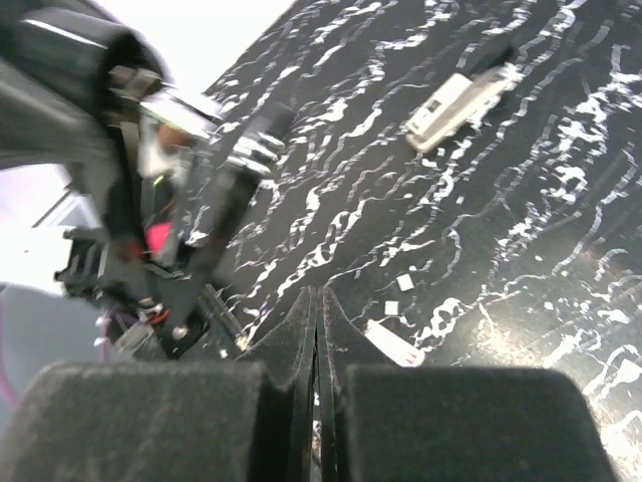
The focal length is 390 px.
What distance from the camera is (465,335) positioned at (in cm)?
39.5

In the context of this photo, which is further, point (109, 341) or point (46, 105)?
point (109, 341)

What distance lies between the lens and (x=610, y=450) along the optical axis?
32.6 cm

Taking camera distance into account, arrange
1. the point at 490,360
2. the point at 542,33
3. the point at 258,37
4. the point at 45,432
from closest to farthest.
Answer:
the point at 45,432 < the point at 490,360 < the point at 542,33 < the point at 258,37

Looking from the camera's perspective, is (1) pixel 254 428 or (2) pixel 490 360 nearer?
(1) pixel 254 428

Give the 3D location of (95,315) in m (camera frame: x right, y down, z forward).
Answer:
(-0.333, 0.104, 0.575)

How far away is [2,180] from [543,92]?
79.0 centimetres

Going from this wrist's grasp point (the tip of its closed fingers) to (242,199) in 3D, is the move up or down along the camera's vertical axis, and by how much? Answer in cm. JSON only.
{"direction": "up", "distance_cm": 3.4}

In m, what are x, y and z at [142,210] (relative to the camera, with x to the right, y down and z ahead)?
(-0.068, -0.013, 0.150)

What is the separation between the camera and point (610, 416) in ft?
1.092

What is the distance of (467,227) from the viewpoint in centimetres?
43.2

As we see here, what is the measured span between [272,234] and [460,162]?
0.250 m

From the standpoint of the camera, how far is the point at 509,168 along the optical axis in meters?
0.440

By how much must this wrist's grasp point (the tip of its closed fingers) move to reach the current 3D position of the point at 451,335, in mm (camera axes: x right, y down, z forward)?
(134, 73, 250)

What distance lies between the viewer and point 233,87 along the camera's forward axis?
2.113ft

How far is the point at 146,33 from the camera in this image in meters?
0.603

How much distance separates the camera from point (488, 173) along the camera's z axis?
446 millimetres

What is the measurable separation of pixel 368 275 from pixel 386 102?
0.791 ft

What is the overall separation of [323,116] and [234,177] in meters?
0.466

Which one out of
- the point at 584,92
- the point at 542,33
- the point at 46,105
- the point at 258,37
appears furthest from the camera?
the point at 258,37

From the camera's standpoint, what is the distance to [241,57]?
2.182 ft

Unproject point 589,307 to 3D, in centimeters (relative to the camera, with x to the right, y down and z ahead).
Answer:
(25.2, 5.9, 36.6)

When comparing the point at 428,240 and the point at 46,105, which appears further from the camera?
the point at 428,240

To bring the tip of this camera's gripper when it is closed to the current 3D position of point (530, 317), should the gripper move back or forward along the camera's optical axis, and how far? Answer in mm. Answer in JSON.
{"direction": "forward", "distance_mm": 231}

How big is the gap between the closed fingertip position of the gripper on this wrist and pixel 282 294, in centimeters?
33.8

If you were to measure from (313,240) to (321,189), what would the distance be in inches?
2.82

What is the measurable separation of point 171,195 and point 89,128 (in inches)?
1.65
